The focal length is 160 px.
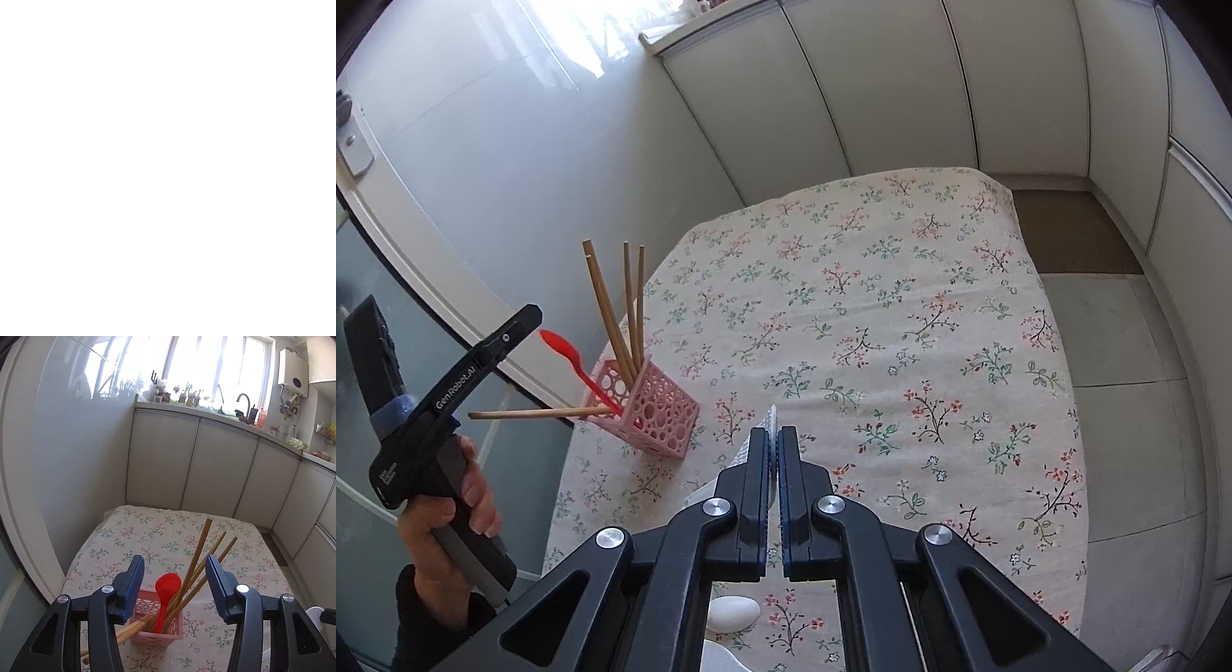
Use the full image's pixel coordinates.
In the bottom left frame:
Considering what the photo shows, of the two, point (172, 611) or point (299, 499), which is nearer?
point (172, 611)

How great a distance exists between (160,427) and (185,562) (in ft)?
2.623

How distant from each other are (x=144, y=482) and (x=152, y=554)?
2.353 feet

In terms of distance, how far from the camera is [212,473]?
99.2 cm

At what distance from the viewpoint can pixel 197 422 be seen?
863 mm

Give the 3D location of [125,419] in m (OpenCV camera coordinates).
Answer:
(-0.237, -0.471, 0.766)

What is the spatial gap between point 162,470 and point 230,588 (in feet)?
3.223

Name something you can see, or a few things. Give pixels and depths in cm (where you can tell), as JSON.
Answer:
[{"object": "sunny window", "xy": [201, 362]}, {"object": "white water heater", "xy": [294, 380]}, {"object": "curved tap", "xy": [249, 407], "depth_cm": 107.2}]

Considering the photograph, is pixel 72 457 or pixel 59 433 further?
pixel 72 457

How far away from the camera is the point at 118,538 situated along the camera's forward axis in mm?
441

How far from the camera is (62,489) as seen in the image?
404 millimetres

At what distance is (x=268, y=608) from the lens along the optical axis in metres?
0.055

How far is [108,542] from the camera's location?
1.344ft

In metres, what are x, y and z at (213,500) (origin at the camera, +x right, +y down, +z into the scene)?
(0.314, -0.028, 1.071)

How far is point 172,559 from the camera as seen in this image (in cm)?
41.2

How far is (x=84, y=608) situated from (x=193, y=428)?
984 millimetres

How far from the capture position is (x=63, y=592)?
9.33 inches

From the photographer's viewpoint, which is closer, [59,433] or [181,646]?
[181,646]
